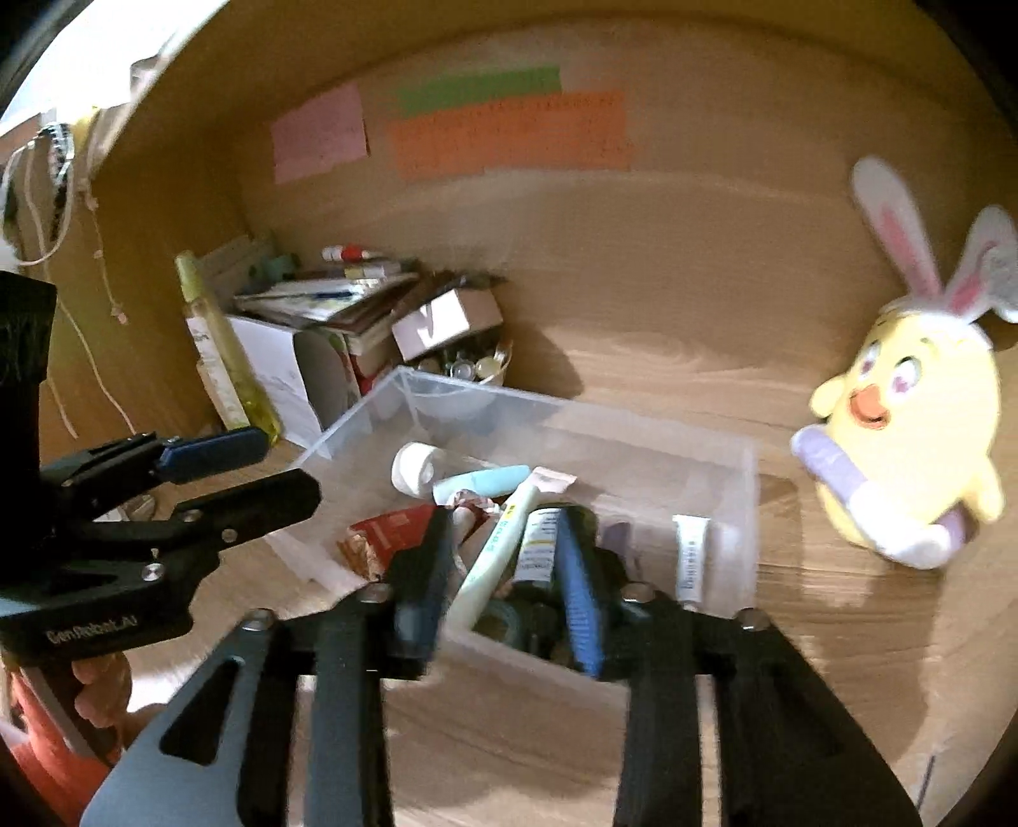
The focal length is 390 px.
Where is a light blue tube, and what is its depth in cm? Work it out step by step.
Pixel: (490, 481)
Opposite edges: (433, 491), (525, 479)
Size in the image = √((525 − 433)² + (491 − 479)²) = 93 px
Actual size ≈ 6.6 cm
Distance from the camera = focal length × actual size / size in the image = 390 × 6.6 / 93 = 27.7 cm
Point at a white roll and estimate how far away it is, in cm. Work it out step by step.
Pixel: (414, 468)
Opposite edges: (407, 495), (423, 442)
Size in the image = √((423 − 407)² + (495 − 442)²) = 55 px
Actual size ≈ 3.9 cm
Distance from the camera = focal length × actual size / size in the image = 390 × 3.9 / 55 = 27.7 cm
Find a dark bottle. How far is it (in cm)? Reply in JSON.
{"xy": [541, 548], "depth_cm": 19.5}
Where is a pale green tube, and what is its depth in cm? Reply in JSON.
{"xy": [494, 560], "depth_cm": 20.9}
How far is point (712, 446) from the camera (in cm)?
21.3
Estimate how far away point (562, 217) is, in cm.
28.5
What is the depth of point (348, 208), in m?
0.344
